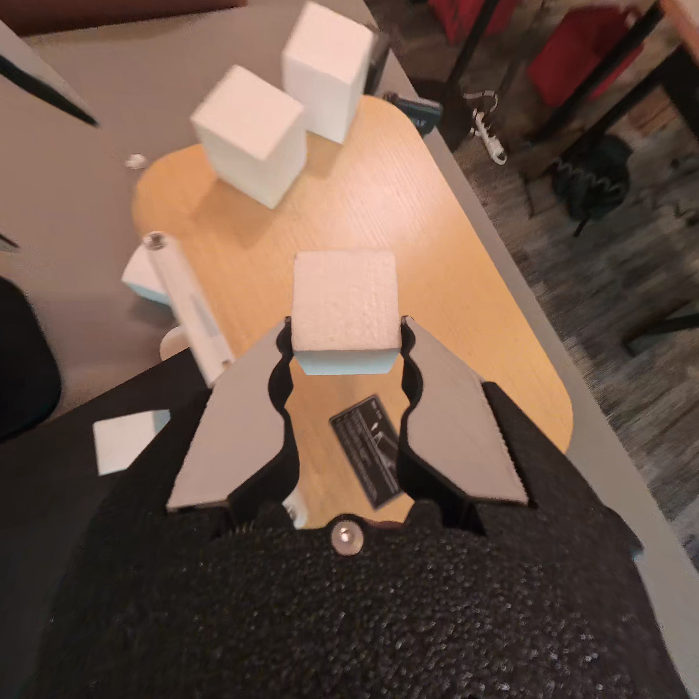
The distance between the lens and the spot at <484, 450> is 7 cm.
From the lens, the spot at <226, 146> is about 18 cm away.
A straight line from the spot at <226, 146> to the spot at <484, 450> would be 21 cm long.
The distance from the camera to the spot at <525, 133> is 163 cm.
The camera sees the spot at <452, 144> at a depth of 144 cm.
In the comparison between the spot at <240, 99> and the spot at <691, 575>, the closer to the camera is the spot at <240, 99>.
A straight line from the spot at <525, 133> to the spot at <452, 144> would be 55 cm long.
